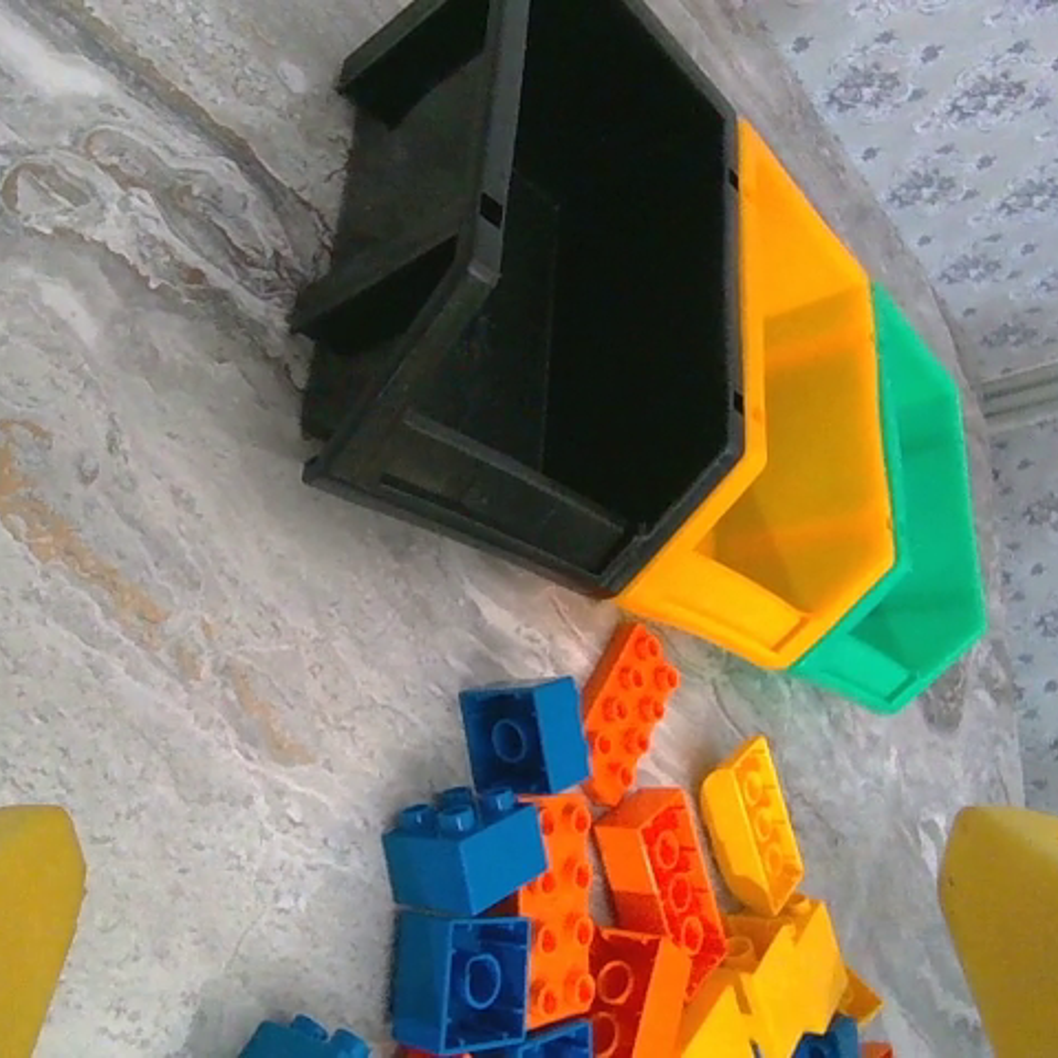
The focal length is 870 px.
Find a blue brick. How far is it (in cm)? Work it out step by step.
Pixel: (466, 854)
Endpoints: (389, 865), (541, 837)
Size in the image = sqrt((541 - 389)^2 + (865 - 837)^2) = 155 px
True size: about 4.2 cm
Depth = focal length * true size / size in the image = 870 * 4.2 / 155 = 23.6 cm
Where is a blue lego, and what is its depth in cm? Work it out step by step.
Pixel: (523, 728)
Endpoints: (468, 747), (582, 730)
Size in the image = sqrt((582 - 468)^2 + (747 - 730)^2) = 115 px
True size: about 3.6 cm
Depth = focal length * true size / size in the image = 870 * 3.6 / 115 = 27.2 cm
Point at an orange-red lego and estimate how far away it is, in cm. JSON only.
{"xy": [631, 684], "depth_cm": 31.4}
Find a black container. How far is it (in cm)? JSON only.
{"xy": [523, 391], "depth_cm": 31.8}
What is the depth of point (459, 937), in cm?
23.4
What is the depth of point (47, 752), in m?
0.18
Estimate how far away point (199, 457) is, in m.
0.22
